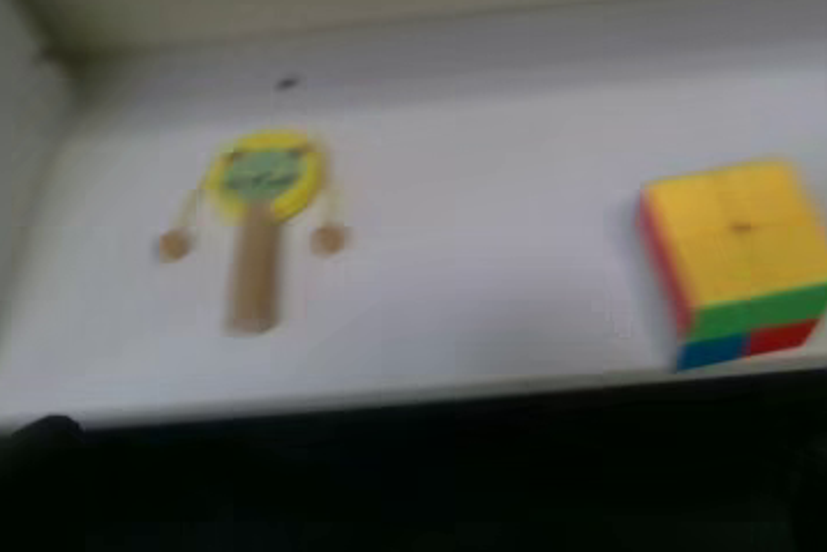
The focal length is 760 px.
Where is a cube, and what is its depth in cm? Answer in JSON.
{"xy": [740, 264], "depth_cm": 23.9}
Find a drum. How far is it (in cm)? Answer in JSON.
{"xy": [262, 218], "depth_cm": 32.0}
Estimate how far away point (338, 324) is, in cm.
29.5
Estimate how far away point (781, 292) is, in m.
0.233
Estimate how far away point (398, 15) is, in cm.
39.2
